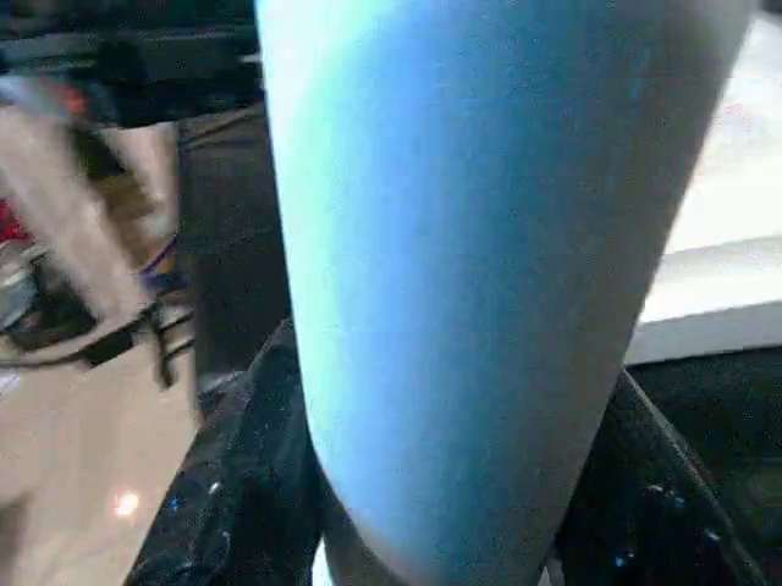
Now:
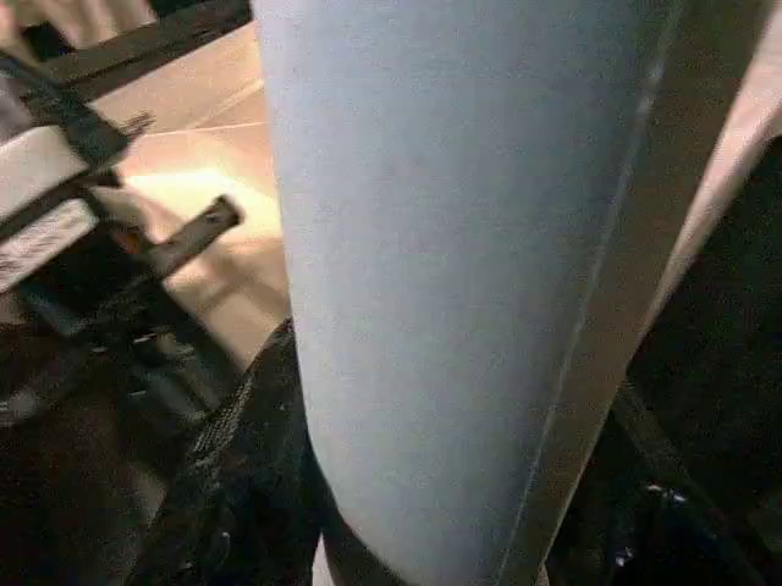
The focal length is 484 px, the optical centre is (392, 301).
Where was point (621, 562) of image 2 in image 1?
on the gripper
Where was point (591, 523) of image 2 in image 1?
on the gripper
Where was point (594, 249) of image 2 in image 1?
moved
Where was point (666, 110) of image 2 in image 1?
on the gripper
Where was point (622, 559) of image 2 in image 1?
on the gripper
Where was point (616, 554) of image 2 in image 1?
on the gripper
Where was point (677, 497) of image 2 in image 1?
on the gripper
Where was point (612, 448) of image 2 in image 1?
on the gripper
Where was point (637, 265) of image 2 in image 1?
on the gripper
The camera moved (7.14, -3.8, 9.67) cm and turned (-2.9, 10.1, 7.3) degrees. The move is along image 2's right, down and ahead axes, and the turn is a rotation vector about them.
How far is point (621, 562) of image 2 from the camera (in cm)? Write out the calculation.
In image 1: it moves with the camera, so can't triangulate
Estimated depth ≈ 6.7 cm
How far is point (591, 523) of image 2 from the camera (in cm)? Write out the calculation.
In image 1: it moves with the camera, so can't triangulate
Estimated depth ≈ 7.2 cm
